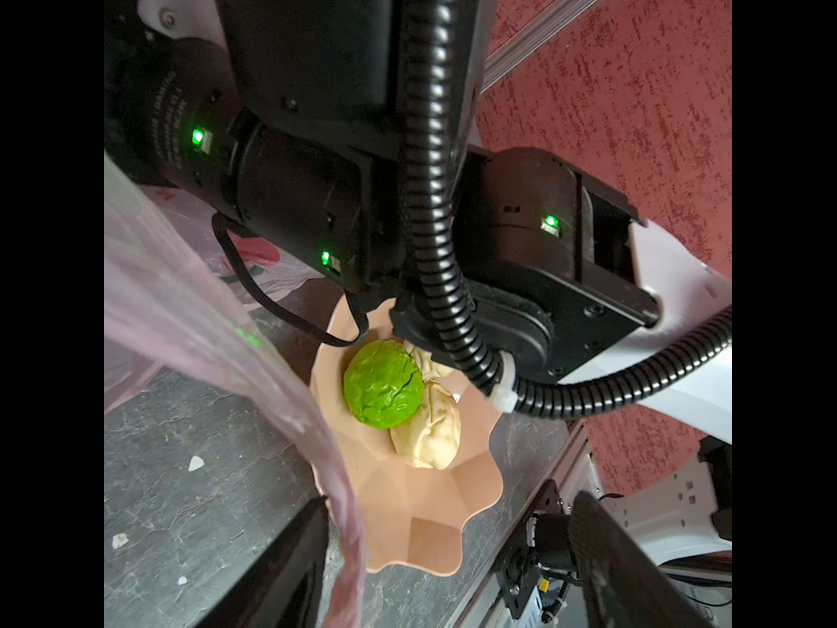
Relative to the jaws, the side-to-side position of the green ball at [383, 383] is 54 mm to the left.
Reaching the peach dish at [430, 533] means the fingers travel 16 mm to the left, 225 mm down and 143 mm forward.
